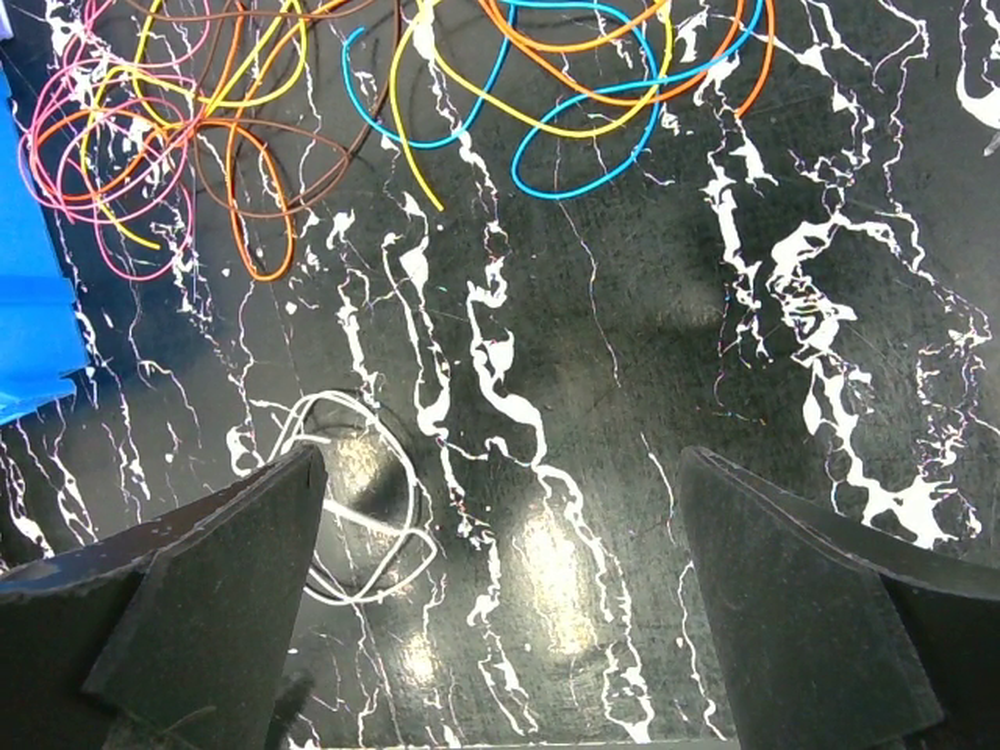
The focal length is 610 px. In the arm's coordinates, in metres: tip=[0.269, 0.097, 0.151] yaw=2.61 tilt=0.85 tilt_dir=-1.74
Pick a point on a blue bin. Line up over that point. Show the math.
Blue bin: at (39, 335)
Going straight down, the gripper lands at: (617, 398)
Error right in the image ≈ -0.345 m
Error up in the image ≈ 0.031 m
Image right, in the arm's axes = (cos(yaw), sin(yaw)) = (cos(2.61), sin(2.61)) = (-0.862, 0.507)
Image up, in the arm's axes = (-sin(yaw), cos(yaw)) = (-0.507, -0.862)
Move = error right × image right + error up × image up = -0.345 × (-0.862, 0.507) + 0.031 × (-0.507, -0.862) = (0.282, -0.202) m
Goal = tip + move = (0.269, 0.097) + (0.282, -0.202) = (0.551, -0.105) m
Distance to move = √(0.282² + (-0.202)²) = 0.347 m
Lined up to begin with (within 0.02 m)? 0.347 ≥ 0.02, so no
